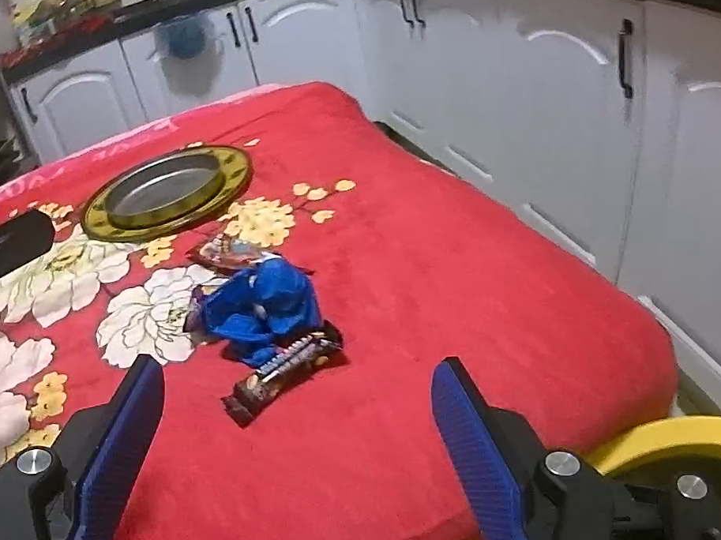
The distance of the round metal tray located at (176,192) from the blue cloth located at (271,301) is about 26.9 cm.
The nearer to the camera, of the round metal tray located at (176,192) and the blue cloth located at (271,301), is the blue cloth.
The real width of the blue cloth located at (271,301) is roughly 6.4 cm.
